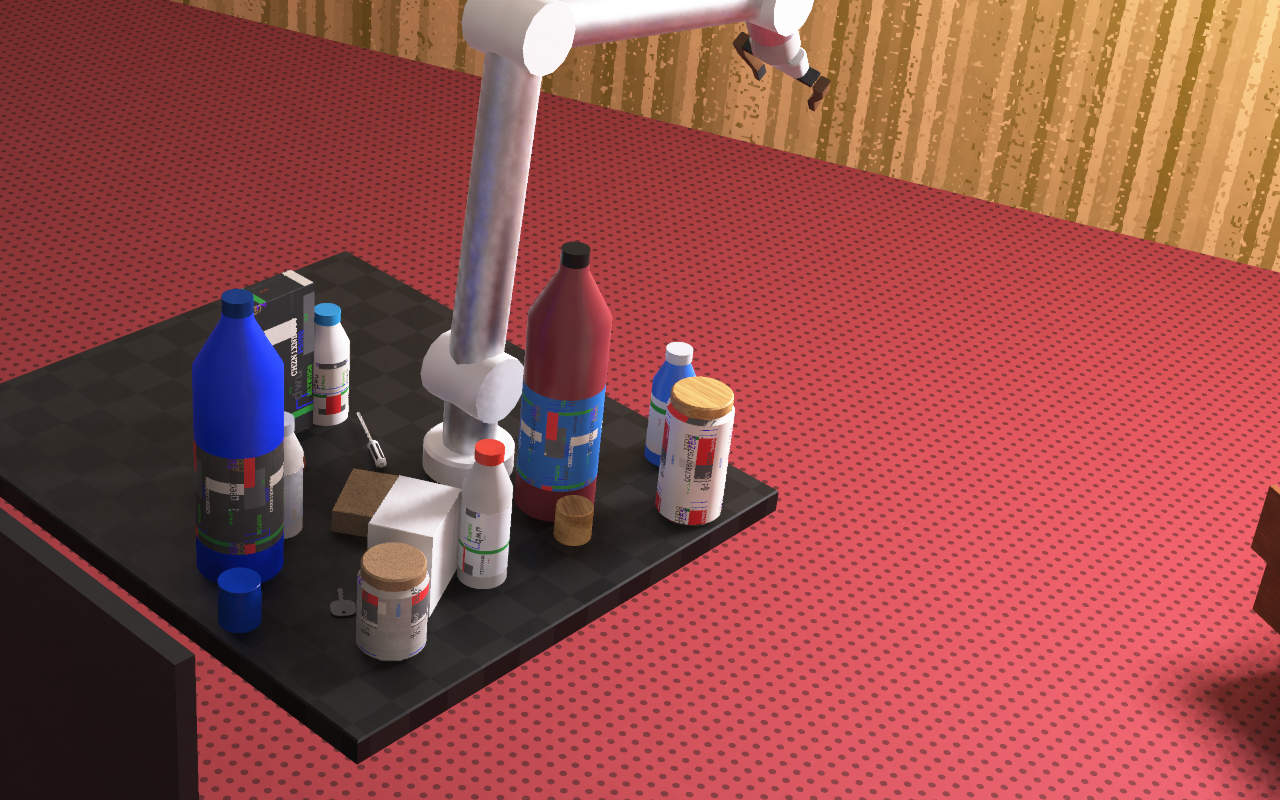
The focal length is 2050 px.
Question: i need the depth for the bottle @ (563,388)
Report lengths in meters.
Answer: 2.13

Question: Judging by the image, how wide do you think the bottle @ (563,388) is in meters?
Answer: 0.09

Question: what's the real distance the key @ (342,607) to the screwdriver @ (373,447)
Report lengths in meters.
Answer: 0.28

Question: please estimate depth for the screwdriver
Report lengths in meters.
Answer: 2.29

